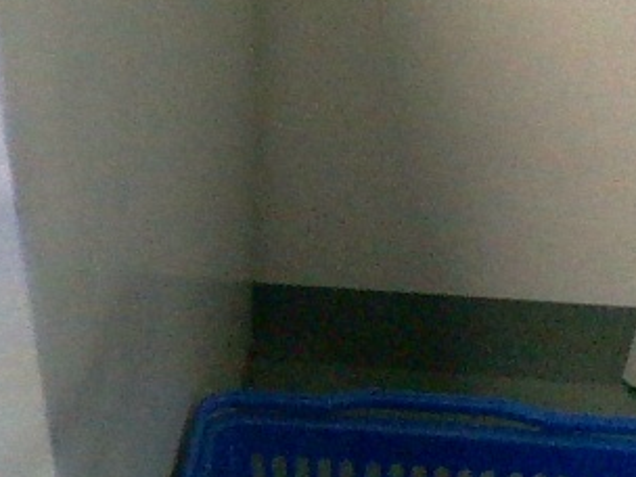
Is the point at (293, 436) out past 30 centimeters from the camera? yes
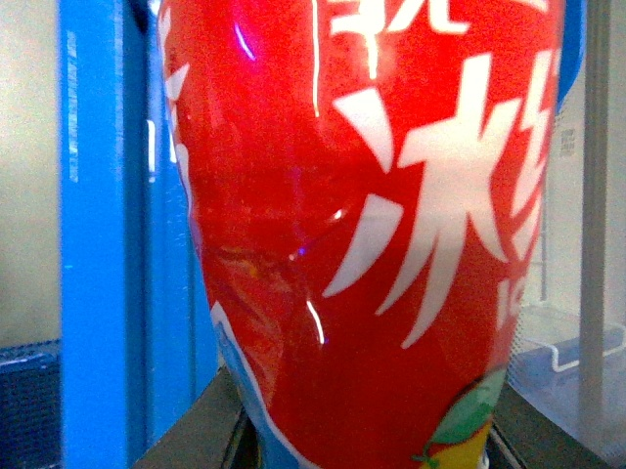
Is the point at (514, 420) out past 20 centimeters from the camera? no
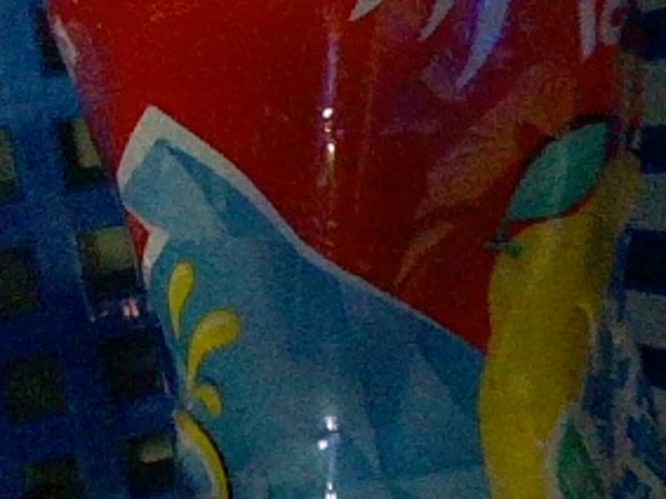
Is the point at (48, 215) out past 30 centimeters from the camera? no
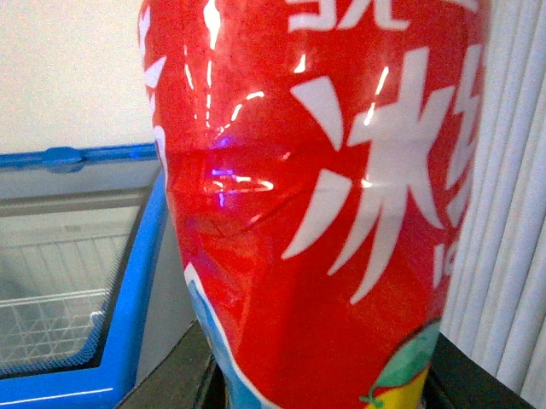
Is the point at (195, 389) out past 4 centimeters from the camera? yes
